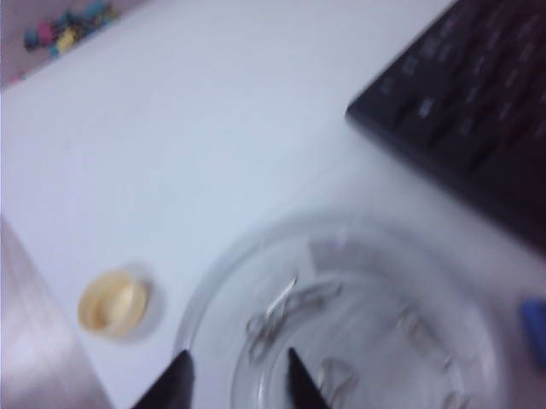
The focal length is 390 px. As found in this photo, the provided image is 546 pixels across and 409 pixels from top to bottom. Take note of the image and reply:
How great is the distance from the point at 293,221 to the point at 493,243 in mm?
101

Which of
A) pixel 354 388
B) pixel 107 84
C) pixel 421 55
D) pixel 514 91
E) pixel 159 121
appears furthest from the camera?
pixel 107 84

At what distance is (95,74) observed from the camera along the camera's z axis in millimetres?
336

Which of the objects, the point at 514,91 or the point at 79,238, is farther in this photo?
the point at 79,238

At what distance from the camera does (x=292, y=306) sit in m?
0.192

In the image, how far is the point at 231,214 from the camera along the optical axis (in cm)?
22.9

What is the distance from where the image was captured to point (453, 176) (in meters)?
0.196

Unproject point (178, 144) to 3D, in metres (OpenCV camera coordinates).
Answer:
(-0.069, -0.041, 0.270)

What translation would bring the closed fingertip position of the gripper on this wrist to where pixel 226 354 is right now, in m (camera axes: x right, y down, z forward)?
(-0.016, 0.035, 0.090)

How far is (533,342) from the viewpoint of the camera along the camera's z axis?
0.160m

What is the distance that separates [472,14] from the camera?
9.40 inches

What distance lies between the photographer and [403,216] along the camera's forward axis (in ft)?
0.678

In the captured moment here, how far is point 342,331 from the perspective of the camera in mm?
181

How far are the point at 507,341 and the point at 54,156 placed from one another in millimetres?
305

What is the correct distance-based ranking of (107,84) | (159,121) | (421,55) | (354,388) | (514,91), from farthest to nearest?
(107,84)
(159,121)
(421,55)
(514,91)
(354,388)

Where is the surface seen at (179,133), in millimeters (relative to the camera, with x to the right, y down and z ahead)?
(-70, -50, 276)

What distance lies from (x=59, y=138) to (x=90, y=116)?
0.028 metres

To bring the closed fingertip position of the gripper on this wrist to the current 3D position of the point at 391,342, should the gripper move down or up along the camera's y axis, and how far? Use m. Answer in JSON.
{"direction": "down", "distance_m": 0.025}

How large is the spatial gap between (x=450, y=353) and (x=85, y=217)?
0.221 metres

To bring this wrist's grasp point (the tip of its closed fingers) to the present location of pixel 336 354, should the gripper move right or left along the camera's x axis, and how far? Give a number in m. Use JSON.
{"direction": "right", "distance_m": 0.035}

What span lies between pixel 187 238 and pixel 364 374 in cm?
12.0

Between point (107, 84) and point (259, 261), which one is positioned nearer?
point (259, 261)

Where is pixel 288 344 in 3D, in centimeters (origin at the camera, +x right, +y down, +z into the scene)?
(0.5, 6.7, 18.3)

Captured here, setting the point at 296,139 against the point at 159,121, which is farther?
the point at 159,121

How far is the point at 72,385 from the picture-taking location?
219 mm

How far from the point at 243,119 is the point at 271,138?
29 mm

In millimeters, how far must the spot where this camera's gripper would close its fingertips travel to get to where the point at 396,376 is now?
100
